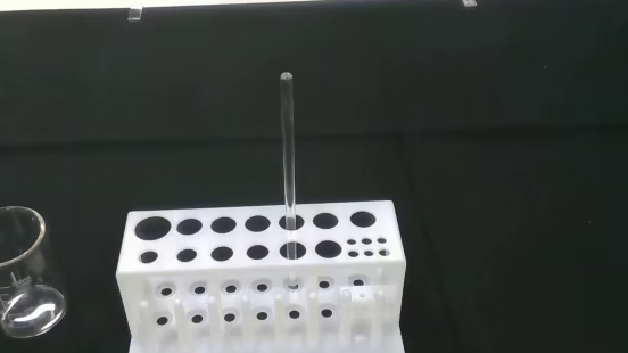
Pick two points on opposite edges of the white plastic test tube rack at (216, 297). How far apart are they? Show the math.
Physical size ≈ 22.6 cm
Edges: (121, 292), (403, 279)
Apparent size = √((403 - 121)² + (292 - 279)²) = 282 px
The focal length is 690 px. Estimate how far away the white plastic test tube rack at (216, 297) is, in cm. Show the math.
Distance = focal length × physical size / apparent size = 690 × 22.6 / 282 = 55.3 cm
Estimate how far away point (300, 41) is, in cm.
97.8
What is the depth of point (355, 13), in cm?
103.6
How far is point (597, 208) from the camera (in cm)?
71.3
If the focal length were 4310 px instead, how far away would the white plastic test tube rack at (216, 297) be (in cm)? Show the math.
Distance = focal length × physical size / apparent size = 4310 × 22.6 / 282 = 345.4 cm
